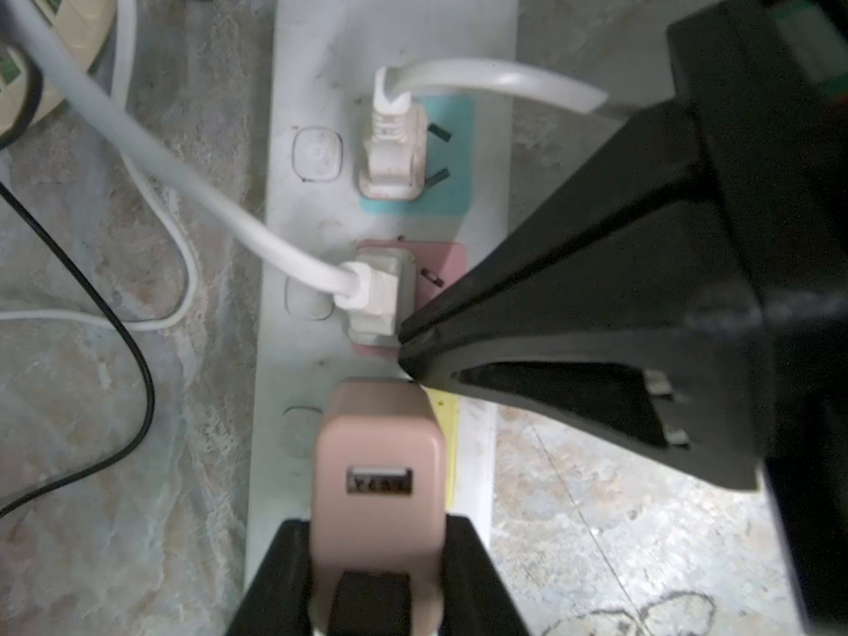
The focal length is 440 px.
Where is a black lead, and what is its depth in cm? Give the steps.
Pixel: (368, 624)
Edges: (328, 621), (411, 623)
Size in the image = sqrt((411 - 328)^2 + (623 - 621)^2) = 83 px
Real size ≈ 1.3 cm
Depth = focal length * real size / size in the image = 440 * 1.3 / 83 = 6.9 cm
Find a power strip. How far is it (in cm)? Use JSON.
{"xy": [392, 11], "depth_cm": 13.4}
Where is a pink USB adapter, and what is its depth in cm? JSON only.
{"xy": [379, 454], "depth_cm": 8.0}
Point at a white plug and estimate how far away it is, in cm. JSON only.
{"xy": [382, 293], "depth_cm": 11.5}
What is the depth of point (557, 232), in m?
0.083
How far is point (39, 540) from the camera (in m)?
0.188
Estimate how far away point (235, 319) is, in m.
0.174
